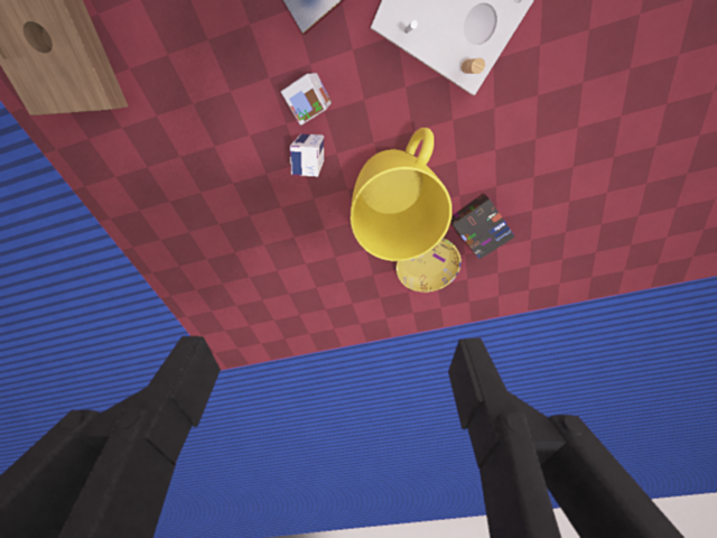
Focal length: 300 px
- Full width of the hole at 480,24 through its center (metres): 0.032
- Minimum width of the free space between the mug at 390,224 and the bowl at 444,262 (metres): 0.032
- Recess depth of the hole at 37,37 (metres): 0.021
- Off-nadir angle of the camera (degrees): 33
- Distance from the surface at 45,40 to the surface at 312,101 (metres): 0.280
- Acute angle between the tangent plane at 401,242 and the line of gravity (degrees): 2
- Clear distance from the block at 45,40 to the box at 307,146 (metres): 0.191
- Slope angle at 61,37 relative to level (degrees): 0
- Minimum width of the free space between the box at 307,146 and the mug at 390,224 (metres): 0.040
